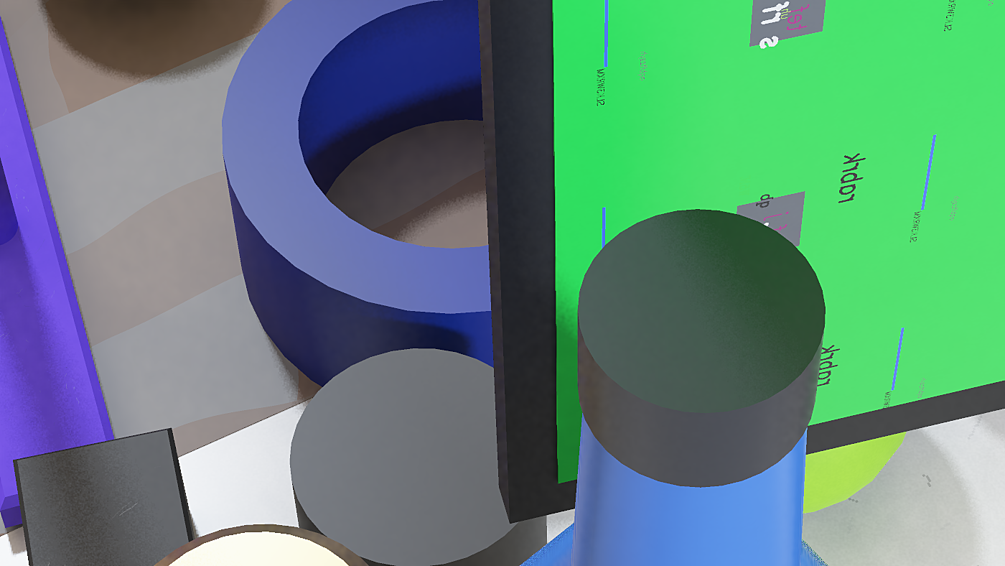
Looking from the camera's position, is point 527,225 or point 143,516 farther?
point 143,516

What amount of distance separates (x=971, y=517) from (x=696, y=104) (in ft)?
0.89

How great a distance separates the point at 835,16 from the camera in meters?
0.42

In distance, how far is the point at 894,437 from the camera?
64.9cm

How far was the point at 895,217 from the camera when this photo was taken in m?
0.47

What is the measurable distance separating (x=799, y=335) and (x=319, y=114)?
37.7cm

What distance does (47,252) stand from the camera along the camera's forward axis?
71.1cm

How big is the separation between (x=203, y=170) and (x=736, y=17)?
0.34m

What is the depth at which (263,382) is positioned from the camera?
2.303ft

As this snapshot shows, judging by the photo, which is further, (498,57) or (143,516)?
(143,516)

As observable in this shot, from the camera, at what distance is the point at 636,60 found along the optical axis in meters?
0.42

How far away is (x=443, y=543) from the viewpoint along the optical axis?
2.024 ft

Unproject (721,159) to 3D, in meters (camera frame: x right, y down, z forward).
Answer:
(0.034, -0.019, 0.444)

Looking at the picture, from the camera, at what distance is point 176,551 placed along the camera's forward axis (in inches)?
20.64

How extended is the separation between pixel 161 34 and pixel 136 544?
0.18m

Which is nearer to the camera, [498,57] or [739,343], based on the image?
[739,343]

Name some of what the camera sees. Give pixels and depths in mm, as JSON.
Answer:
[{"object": "cylinder", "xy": [408, 464], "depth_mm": 628}]

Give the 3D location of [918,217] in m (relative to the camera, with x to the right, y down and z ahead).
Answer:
(0.068, -0.011, 0.471)
